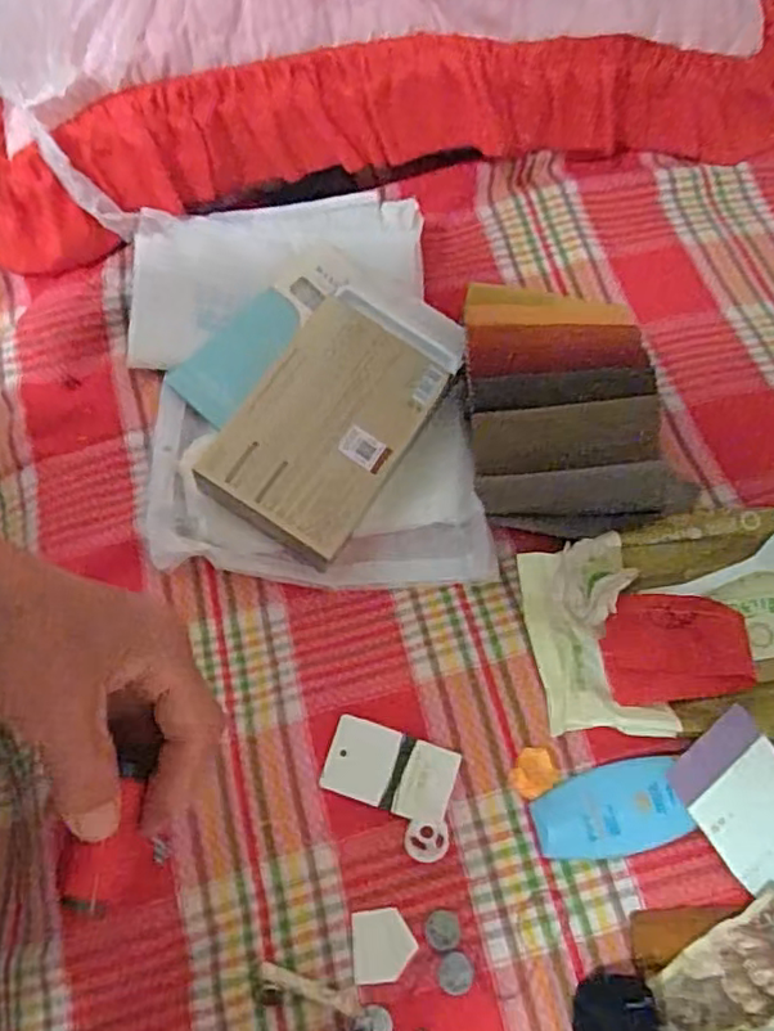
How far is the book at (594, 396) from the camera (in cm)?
51.4
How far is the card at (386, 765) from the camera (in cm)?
42.8
